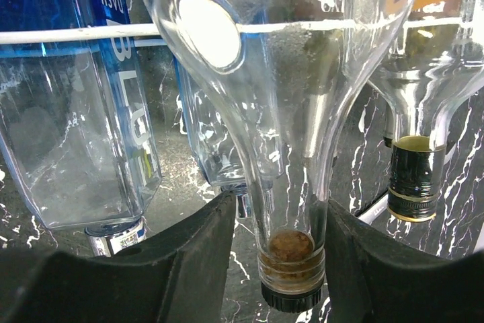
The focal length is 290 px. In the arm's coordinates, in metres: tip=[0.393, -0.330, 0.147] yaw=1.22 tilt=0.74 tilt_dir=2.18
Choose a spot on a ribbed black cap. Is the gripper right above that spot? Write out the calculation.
Ribbed black cap: at (288, 303)
Spot straight below the gripper: (238, 169)
Gap right in the picture ≈ -0.016 m (measured parallel to the ground, though from here the point appears right of the landing spot)
Gap up in the picture ≈ -0.023 m
Picture right, in the arm's axes = (cos(yaw), sin(yaw)) = (cos(1.22), sin(1.22)) = (0.344, 0.939)
Picture up, in the arm's axes = (-sin(yaw), cos(yaw)) = (-0.939, 0.344)
Move = gap right × picture right + gap up × picture up = -0.016 × (0.344, 0.939) + (-0.023) × (-0.939, 0.344) = (0.016, -0.023) m
Goal = tip + move = (0.393, -0.330) + (0.016, -0.023) = (0.409, -0.353) m
Distance to move = √(0.016² + (-0.023)²) = 0.028 m
Lined up (within 0.02 m)? 0.028 ≥ 0.02, so no
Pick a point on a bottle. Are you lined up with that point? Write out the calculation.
Bottle: at (78, 147)
Spot straight below the gripper: (238, 169)
Gap right in the picture ≈ -0.086 m
Gap up in the picture ≈ 0.026 m
Picture right, in the arm's axes = (cos(yaw), sin(yaw)) = (cos(1.22), sin(1.22)) = (0.344, 0.939)
Picture up, in the arm's axes = (-sin(yaw), cos(yaw)) = (-0.939, 0.344)
Move = gap right × picture right + gap up × picture up = -0.086 × (0.344, 0.939) + 0.026 × (-0.939, 0.344) = (-0.054, -0.072) m
Goal = tip + move = (0.393, -0.330) + (-0.054, -0.072) = (0.339, -0.402) m
Distance to move = √((-0.054)² + (-0.072)²) = 0.090 m
Lined up (within 0.02 m)? 0.090 ≥ 0.02, so no
